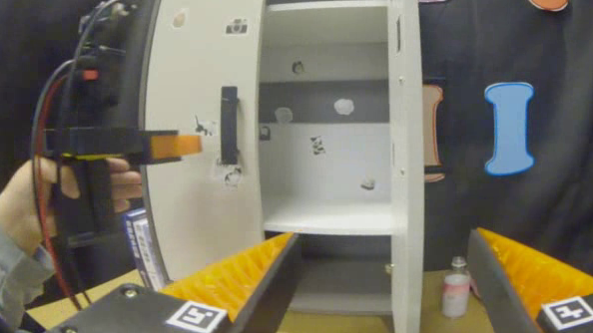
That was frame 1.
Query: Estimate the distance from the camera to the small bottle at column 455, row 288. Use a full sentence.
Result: The small bottle at column 455, row 288 lies at roughly 0.707 m from the camera.
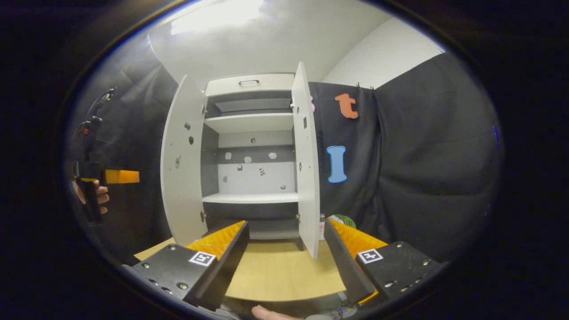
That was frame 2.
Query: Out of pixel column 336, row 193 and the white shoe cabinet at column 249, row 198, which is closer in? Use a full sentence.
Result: Checking pixel column 336, row 193 against the white shoe cabinet at column 249, row 198, the one with less depth is the white shoe cabinet at column 249, row 198.
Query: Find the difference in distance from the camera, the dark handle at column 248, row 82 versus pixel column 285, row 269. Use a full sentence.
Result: The depth gap between pixel column 285, row 269 and the farther dark handle at column 248, row 82 is 0.226 m.
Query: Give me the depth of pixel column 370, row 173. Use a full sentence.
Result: The distance from the camera to pixel column 370, row 173 comes out to 1.075 m.
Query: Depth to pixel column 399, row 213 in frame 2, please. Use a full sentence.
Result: The depth at pixel column 399, row 213 in frame 2 is 0.822 m.
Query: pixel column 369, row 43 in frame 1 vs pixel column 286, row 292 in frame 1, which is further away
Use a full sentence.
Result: Ranking pixel column 369, row 43 in frame 1 and pixel column 286, row 292 in frame 1 by depth, the farther comes out as pixel column 369, row 43 in frame 1.
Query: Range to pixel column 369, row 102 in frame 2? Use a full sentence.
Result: The depth at pixel column 369, row 102 in frame 2 is 1.059 m.
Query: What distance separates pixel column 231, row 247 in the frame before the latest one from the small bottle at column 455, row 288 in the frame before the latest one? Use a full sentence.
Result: Going straight from pixel column 231, row 247 in the frame before the latest one to the small bottle at column 455, row 288 in the frame before the latest one covers 0.555 m.
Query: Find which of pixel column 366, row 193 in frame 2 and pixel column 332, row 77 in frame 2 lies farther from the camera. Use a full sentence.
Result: Between pixel column 332, row 77 in frame 2 and pixel column 366, row 193 in frame 2, the one that lies farther from the camera is pixel column 332, row 77 in frame 2.
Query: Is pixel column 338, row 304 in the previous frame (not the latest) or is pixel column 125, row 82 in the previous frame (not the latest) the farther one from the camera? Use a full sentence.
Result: Of pixel column 338, row 304 in the previous frame (not the latest) and pixel column 125, row 82 in the previous frame (not the latest), the more distant from the viewpoint is pixel column 125, row 82 in the previous frame (not the latest).
